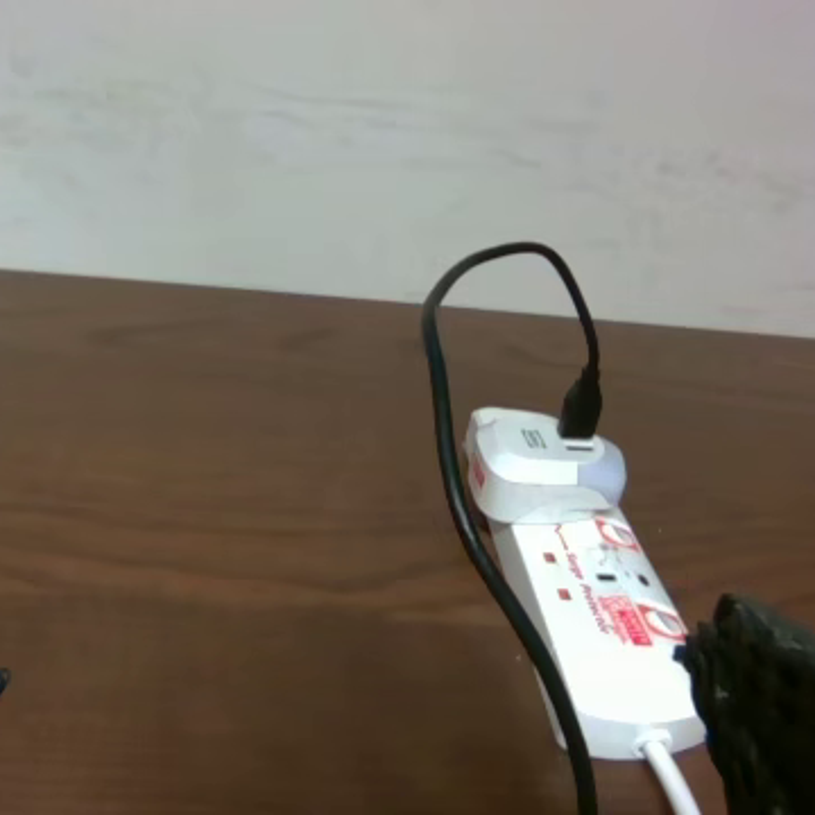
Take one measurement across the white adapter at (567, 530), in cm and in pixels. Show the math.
Physical size ≈ 15.4 cm
Edge pixels: (523, 413), (647, 744)
Size in the image = √((647 − 523)² + (744 − 413)²) = 353 px
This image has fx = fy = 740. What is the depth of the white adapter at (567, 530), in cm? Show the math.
Distance from the camera = focal length × physical size ÷ size in the image = 740 × 15.4 ÷ 353 = 32.3 cm
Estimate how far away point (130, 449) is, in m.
0.413
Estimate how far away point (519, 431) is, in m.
0.356
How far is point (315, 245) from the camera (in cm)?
60.4
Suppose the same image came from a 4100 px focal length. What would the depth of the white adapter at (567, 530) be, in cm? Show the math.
Distance from the camera = focal length × physical size ÷ size in the image = 4100 × 15.4 ÷ 353 = 178.9 cm
